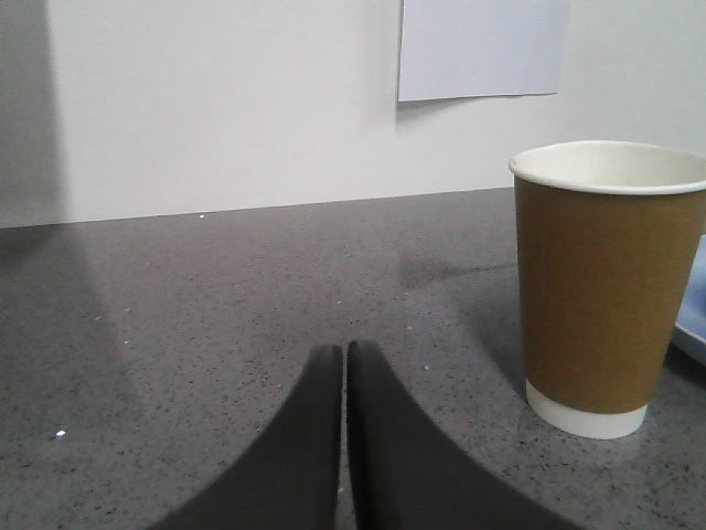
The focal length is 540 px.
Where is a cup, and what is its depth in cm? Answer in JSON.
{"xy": [611, 212], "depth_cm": 21.6}
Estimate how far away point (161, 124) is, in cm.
62.6
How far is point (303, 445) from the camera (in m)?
0.077
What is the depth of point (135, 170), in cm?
64.2
